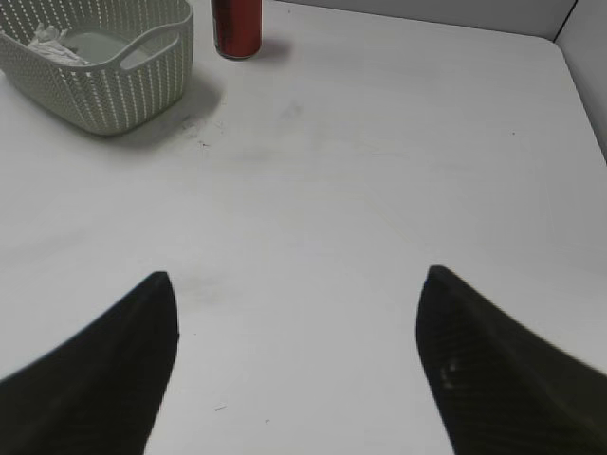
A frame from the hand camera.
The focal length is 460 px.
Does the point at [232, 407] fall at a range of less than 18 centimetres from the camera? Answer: No
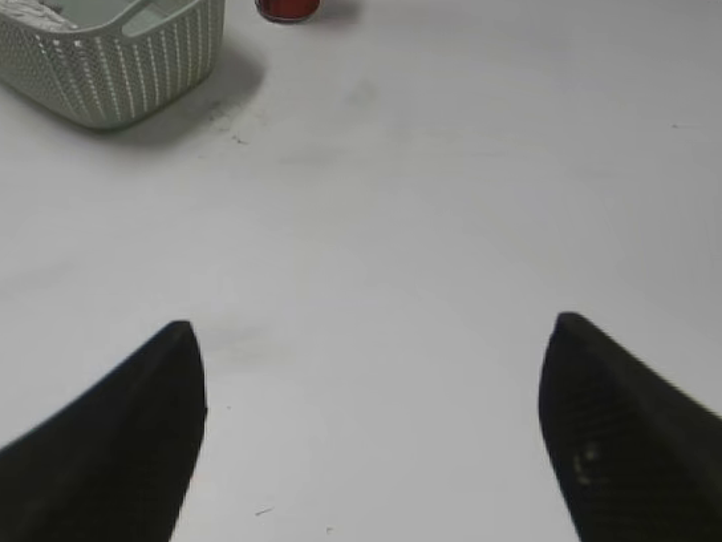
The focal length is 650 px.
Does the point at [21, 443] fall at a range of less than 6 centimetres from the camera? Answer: No
